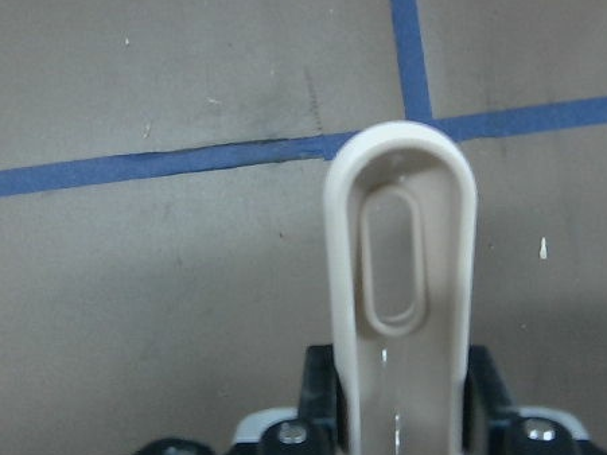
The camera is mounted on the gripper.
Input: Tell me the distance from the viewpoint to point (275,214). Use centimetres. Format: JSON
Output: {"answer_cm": 23.9}
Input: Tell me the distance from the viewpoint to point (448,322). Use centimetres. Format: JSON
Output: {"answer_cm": 14.6}
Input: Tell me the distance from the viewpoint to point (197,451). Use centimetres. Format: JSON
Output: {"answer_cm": 10.8}
